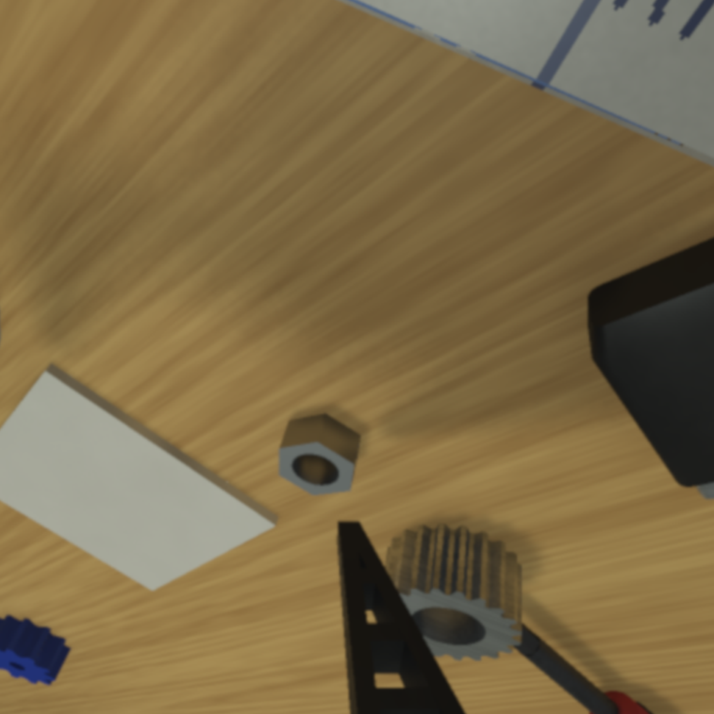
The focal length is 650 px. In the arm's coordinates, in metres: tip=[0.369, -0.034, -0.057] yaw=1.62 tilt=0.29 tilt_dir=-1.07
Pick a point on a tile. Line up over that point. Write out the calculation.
Tile: at (113, 485)
Spot straight below the gripper: (203, 417)
Gap right in the image ≈ -0.028 m
Gap up in the image ≈ -0.032 m
Image right, in the arm's axes = (cos(yaw), sin(yaw)) = (cos(1.62), sin(1.62)) = (-0.049, 0.999)
Image up, in the arm's axes = (-sin(yaw), cos(yaw)) = (-0.999, -0.049)
Move = gap right · image right + gap up · image up = -0.028 · (-0.049, 0.999) + (-0.032) · (-0.999, -0.049) = (0.033, -0.026) m
Goal = tip + move = (0.369, -0.034) + (0.033, -0.026) = (0.402, -0.060) m
Length of the move = √(0.033² + (-0.026)²) = 0.042 m
Lined up already (within 0.02 m)? 0.042 ≥ 0.02, so no
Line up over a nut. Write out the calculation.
Nut: at (322, 442)
Spot straight below the gripper: (203, 417)
Gap right in the image ≈ 0.029 m
Gap up in the image ≈ 0.008 m, after correcting for the viewing angle (in raw pixels, the point is below the landing spot)
Image right, in the arm's axes = (cos(yaw), sin(yaw)) = (cos(1.62), sin(1.62)) = (-0.049, 0.999)
Image up, in the arm's axes = (-sin(yaw), cos(yaw)) = (-0.999, -0.049)
Move = gap right · image right + gap up · image up = 0.029 · (-0.049, 0.999) + 0.008 · (-0.999, -0.049) = (-0.009, 0.029) m
Goal = tip + move = (0.369, -0.034) + (-0.009, 0.029) = (0.360, -0.005) m
Length of the move = √((-0.009)² + 0.029²) = 0.030 m
Lined up already (within 0.02 m)? 0.030 ≥ 0.02, so no
